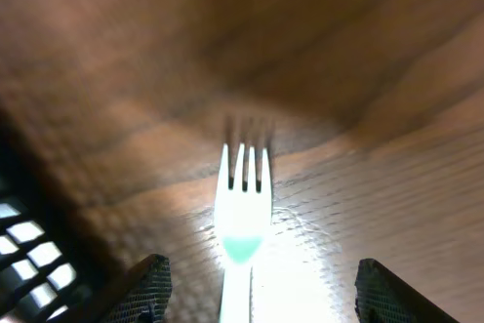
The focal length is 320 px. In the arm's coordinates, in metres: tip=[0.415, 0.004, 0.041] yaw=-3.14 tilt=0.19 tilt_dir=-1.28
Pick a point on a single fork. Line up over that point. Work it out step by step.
Single fork: pixel (243, 211)
Where the gripper would land: (268, 214)
Gap right in the image ~ -0.011 m
Gap up in the image ~ 0.001 m
Image right, in the arm's axes = (cos(yaw), sin(yaw)) = (cos(-3.14), sin(-3.14)) = (-1.000, -0.002)
Image up, in the arm's axes = (-sin(yaw), cos(yaw)) = (0.002, -1.000)
Move = gap right * image right + gap up * image up = -0.011 * (-1.000, -0.002) + 0.001 * (0.002, -1.000) = (0.011, -0.001) m
New position = tip + move = (0.415, 0.004) + (0.011, -0.001) = (0.426, 0.003) m
Length of the move = sqrt(0.011**2 + (-0.001)**2) = 0.011 m
Already lined up (within 0.02 m)? 0.011 < 0.02, so yes
